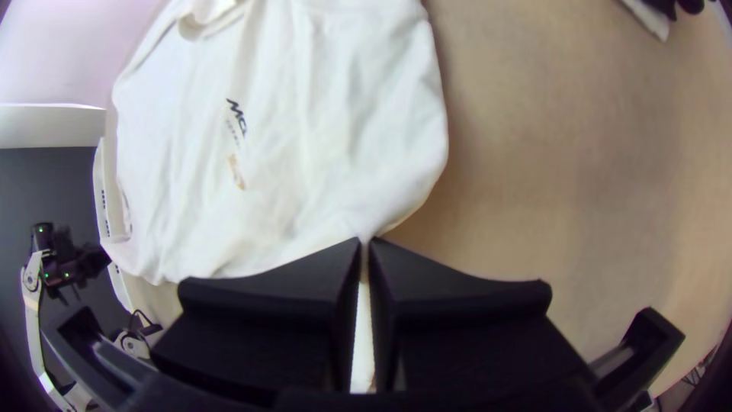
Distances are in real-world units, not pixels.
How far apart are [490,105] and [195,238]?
28.3cm

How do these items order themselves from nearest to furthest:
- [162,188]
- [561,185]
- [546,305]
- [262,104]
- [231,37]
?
[546,305], [561,185], [262,104], [231,37], [162,188]

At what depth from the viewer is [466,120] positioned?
130 mm

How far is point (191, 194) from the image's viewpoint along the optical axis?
0.23m

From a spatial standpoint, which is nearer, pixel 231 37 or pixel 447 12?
pixel 447 12

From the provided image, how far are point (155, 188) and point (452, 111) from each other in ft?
1.23

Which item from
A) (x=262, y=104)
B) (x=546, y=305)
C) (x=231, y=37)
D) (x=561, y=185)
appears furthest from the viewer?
(x=231, y=37)

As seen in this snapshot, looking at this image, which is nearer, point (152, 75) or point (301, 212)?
point (301, 212)

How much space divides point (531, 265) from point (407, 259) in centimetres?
9.5

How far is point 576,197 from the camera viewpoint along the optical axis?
4.18 inches

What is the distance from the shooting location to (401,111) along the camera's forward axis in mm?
133

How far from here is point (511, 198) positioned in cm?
12.2

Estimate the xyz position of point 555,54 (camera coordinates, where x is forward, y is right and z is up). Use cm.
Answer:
(10.6, 10.5, 6.7)

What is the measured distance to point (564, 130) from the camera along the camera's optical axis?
0.11 metres

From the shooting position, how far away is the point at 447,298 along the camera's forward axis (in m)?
0.04

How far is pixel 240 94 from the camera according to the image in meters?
0.19

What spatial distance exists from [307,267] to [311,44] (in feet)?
0.46

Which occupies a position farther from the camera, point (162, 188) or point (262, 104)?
point (162, 188)

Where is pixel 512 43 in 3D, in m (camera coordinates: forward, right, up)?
(0.116, 0.081, 0.073)

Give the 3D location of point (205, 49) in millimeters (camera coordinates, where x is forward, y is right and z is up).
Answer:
(223, -177, 137)

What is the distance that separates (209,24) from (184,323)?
0.31 m

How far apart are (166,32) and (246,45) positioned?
272 millimetres

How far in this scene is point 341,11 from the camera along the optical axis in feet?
0.47
